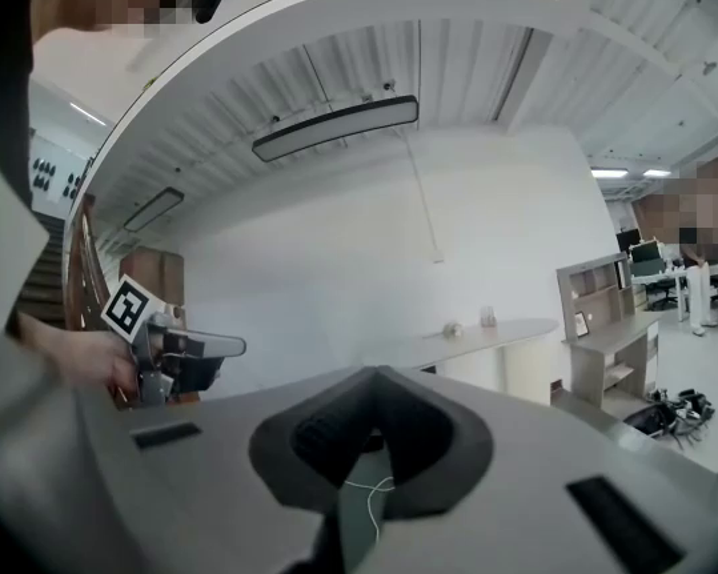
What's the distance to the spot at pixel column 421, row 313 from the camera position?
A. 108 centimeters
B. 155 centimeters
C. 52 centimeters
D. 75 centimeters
B

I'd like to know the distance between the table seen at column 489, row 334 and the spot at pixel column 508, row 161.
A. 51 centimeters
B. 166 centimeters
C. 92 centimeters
B

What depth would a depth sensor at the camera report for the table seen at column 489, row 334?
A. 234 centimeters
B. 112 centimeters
B

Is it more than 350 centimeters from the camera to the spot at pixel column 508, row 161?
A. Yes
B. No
B

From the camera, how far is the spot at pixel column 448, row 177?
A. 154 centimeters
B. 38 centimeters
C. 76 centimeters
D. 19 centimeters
A

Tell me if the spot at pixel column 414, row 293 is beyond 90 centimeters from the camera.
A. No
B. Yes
B

